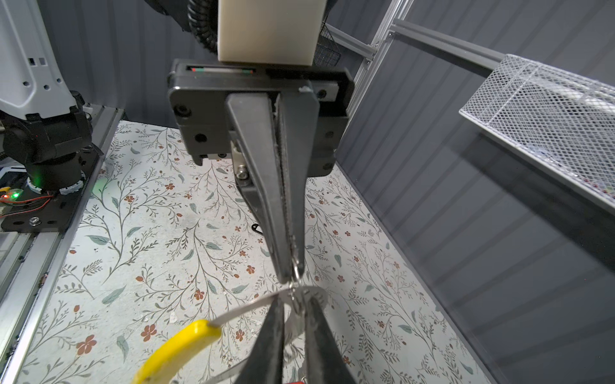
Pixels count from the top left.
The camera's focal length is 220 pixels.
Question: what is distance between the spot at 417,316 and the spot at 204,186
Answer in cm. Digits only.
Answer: 56

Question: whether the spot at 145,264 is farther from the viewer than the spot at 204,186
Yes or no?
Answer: no

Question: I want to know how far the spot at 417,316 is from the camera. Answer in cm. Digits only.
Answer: 48

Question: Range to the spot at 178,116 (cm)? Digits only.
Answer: 11

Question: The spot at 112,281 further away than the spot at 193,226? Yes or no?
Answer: no

